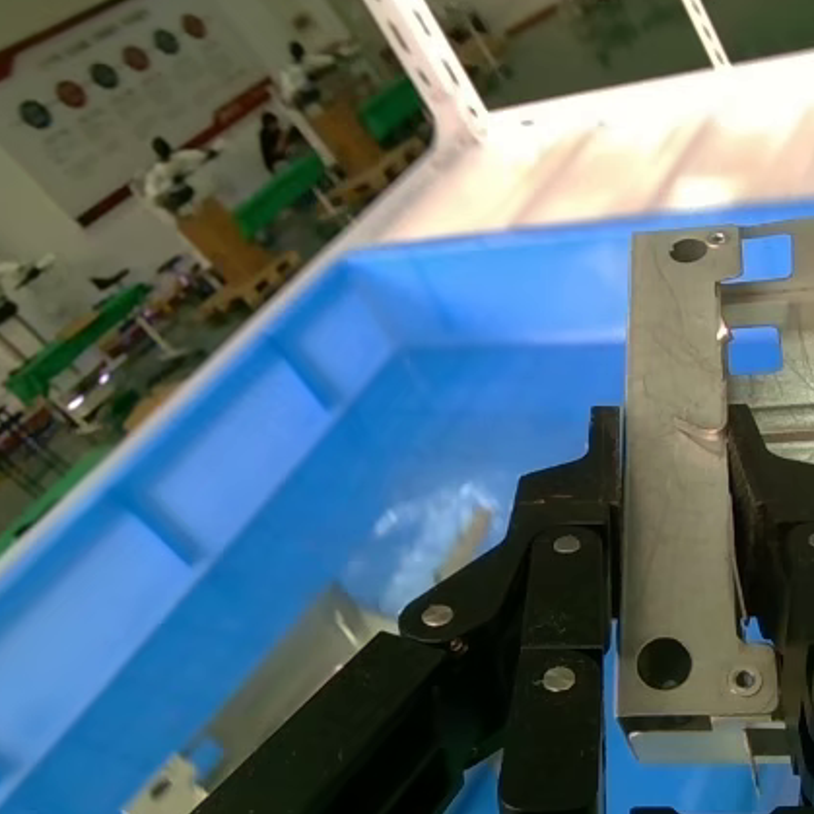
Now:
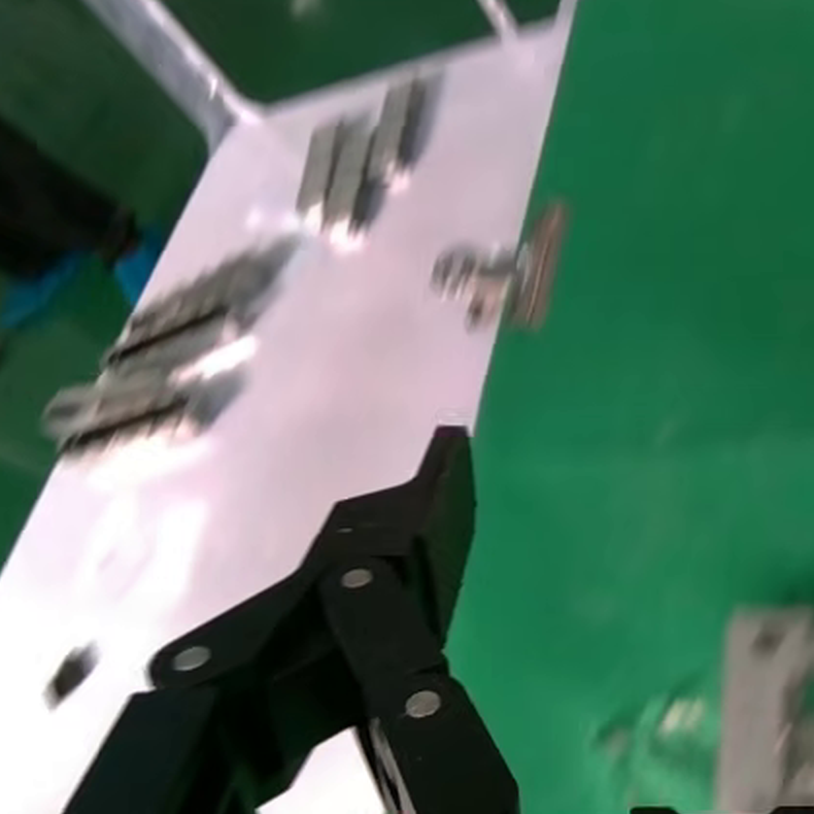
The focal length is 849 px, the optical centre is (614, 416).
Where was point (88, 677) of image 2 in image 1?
out of view
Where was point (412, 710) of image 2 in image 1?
on the gripper
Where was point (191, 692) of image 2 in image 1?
on the gripper
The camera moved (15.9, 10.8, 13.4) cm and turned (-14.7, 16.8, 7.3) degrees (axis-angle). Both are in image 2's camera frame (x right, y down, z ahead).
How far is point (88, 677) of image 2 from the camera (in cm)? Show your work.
In image 1: out of view, so can't triangulate
Depth by eye ≈ 56.2 cm
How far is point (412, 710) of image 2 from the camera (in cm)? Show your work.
In image 1: it moves with the camera, so can't triangulate
Depth by eye ≈ 9.2 cm
